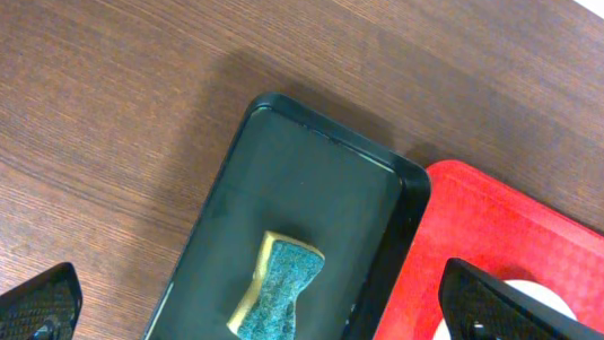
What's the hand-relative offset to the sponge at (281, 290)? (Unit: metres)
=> right by 0.017 meters, then down by 0.176 meters, then forward by 0.161 meters
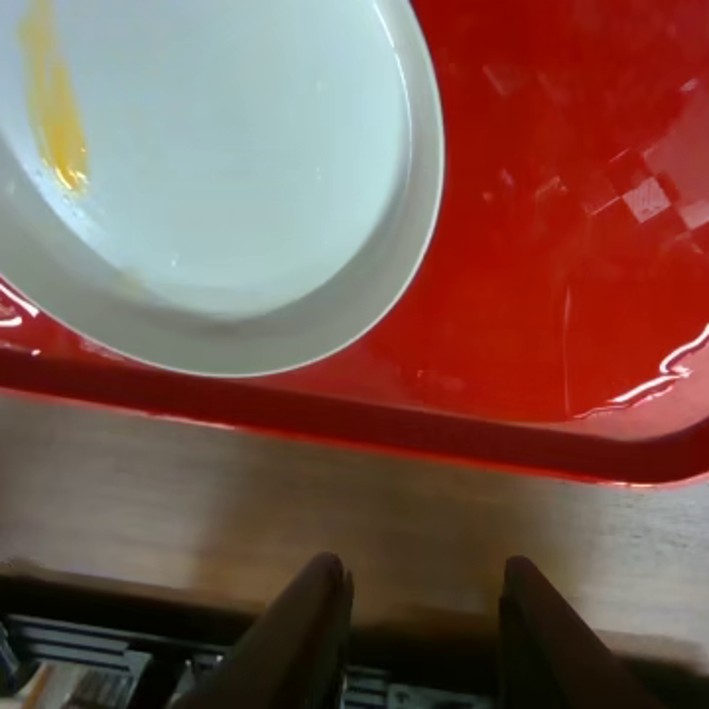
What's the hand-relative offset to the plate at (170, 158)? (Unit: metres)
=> left by 0.091 meters, then up by 0.039 meters, then forward by 0.167 meters
